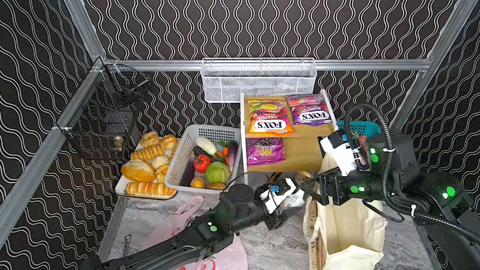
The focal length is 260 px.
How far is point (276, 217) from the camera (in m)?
0.616
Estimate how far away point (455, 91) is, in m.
0.841
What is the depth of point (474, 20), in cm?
78.1
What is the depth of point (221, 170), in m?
1.017
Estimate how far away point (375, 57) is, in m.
0.951
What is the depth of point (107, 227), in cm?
100.4
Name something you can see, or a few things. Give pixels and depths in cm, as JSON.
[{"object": "green cabbage", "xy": [217, 172], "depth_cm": 100.9}, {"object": "white bread tray", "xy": [121, 188], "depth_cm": 105.9}, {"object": "red tomato", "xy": [201, 162], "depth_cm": 107.2}, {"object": "white plastic vegetable basket", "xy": [205, 159], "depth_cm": 107.8}, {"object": "long braided bread loaf", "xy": [134, 188], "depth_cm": 102.9}]
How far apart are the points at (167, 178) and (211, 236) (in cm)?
50.4
